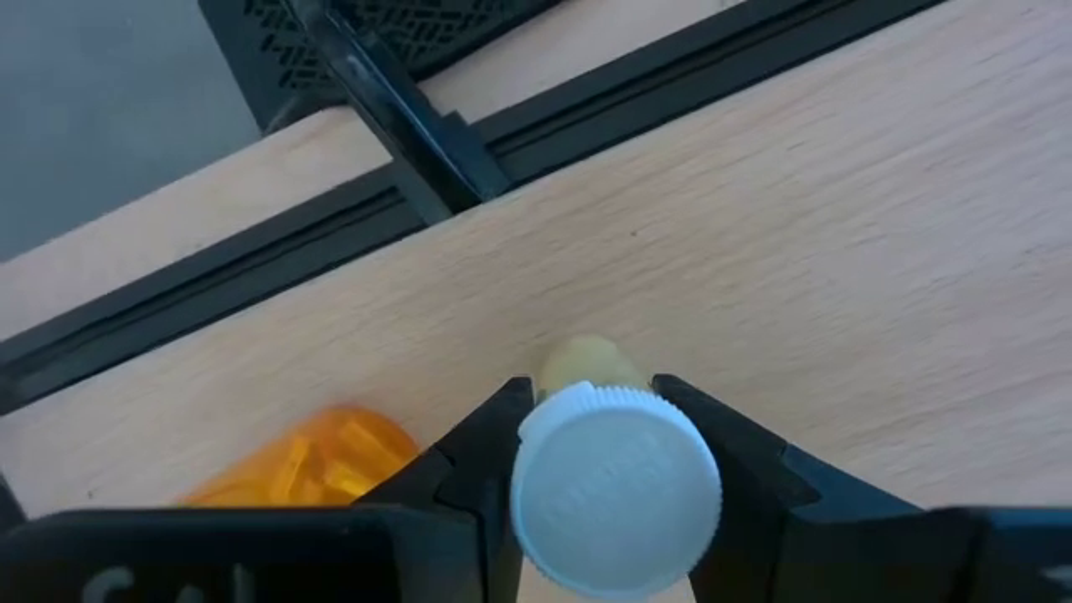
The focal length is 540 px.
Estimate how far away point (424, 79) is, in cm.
16.4
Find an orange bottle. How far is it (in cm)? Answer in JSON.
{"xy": [347, 449], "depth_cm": 12.8}
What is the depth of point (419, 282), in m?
0.128
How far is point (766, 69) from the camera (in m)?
0.138
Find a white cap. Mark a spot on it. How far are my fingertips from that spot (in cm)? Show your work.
Where the fingertips would meet: pixel (591, 401), depth ≈ 11.0 cm
White cap: pixel (615, 486), depth ≈ 6.8 cm
Ahead = object depth − fingertip depth = 6.8 − 11.0 = -4.2 cm
Right of the fingertips ≈ -0.1 cm
Down from the fingertips ≈ 0.4 cm
Straight-line distance = √(ahead² + right² + down²) = √((-4.2)² + (-0.1)² + 0.4²) = 4.2 cm
